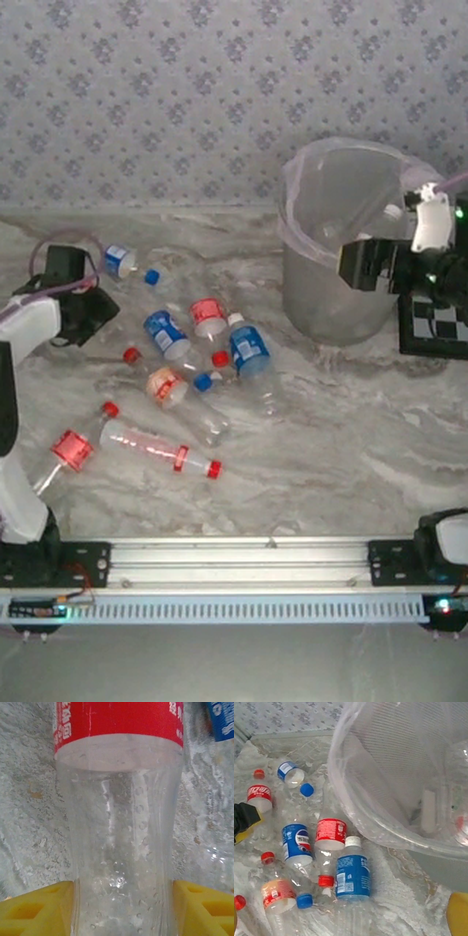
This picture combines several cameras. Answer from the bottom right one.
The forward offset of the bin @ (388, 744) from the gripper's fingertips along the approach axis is 25.3 centimeters.
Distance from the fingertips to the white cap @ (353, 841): 37.3 centimeters.
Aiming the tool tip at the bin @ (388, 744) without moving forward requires 6.4 centimeters right and 1.9 centimeters up.
